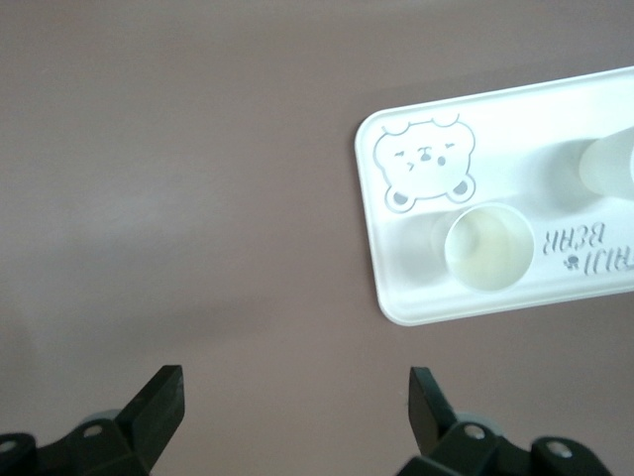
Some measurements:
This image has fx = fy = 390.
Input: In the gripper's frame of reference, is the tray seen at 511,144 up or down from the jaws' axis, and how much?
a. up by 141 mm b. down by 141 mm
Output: a
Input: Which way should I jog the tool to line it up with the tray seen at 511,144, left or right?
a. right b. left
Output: a
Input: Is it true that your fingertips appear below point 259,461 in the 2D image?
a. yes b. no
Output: b
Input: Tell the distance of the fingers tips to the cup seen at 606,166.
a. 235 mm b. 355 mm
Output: b
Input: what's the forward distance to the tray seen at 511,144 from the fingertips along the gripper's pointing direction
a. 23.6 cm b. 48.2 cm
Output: a
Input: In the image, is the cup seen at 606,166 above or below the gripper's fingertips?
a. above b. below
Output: a
